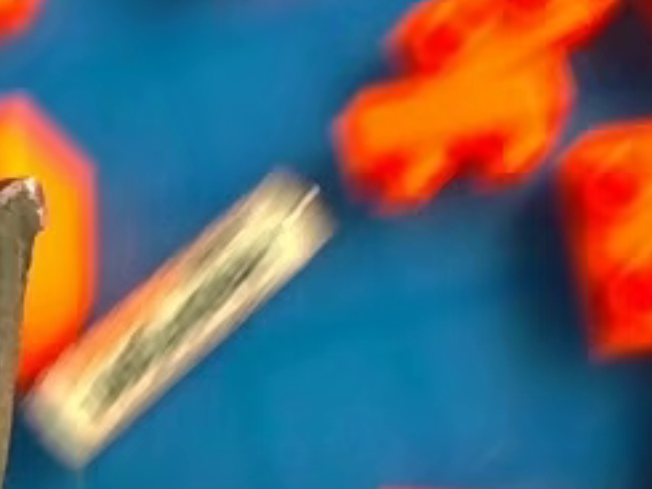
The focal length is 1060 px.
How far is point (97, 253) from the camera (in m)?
0.17
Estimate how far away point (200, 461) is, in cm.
15.7
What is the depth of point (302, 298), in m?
0.16
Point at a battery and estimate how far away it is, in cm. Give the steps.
Pixel: (179, 314)
Endpoints: (43, 438), (316, 192)
Apparent span = √((316 - 43)² + (438 - 192)²) = 367 px
Actual span ≈ 5.7 cm
Depth = focal length · actual span / apparent span = 1060 · 5.7 / 367 = 16.5 cm
